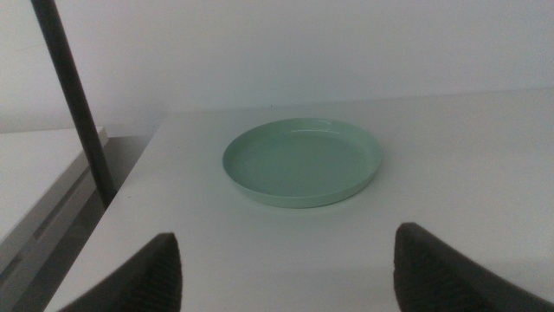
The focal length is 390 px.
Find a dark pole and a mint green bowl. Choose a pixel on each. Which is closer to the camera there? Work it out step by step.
Dark pole: pixel (93, 144), depth ≈ 42.5 cm
Mint green bowl: pixel (300, 161), depth ≈ 48.7 cm
Compare the depths: 42.5 < 48.7
Answer: dark pole
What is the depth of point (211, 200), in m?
0.433
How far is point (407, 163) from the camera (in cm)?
46.7
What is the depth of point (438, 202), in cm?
39.7
